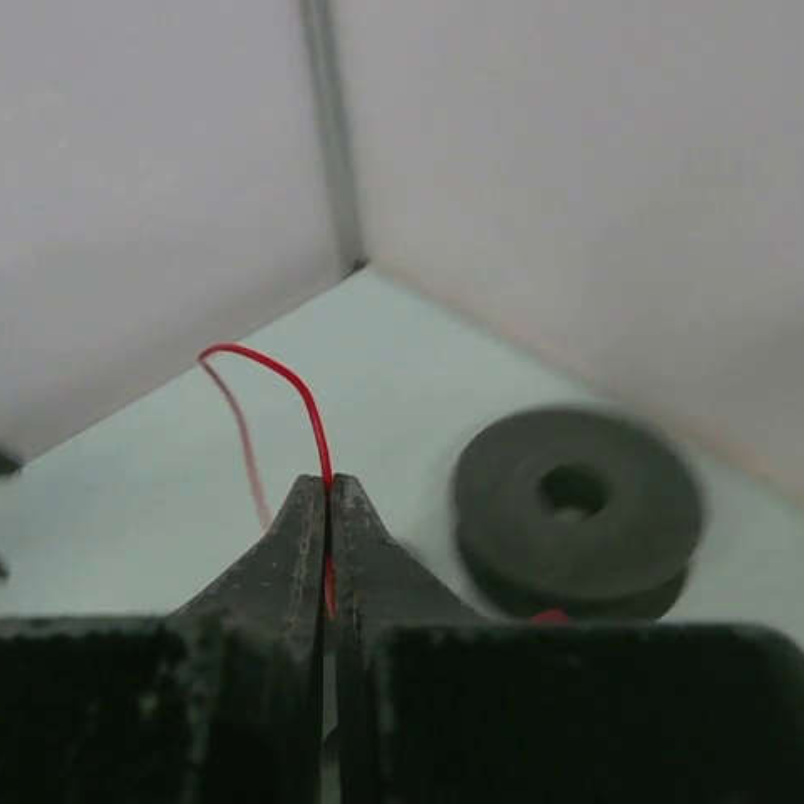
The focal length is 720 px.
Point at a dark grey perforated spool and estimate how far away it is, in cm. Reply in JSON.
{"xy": [580, 518], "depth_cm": 58.1}
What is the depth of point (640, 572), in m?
0.525
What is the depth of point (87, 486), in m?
0.765
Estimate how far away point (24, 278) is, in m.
0.765
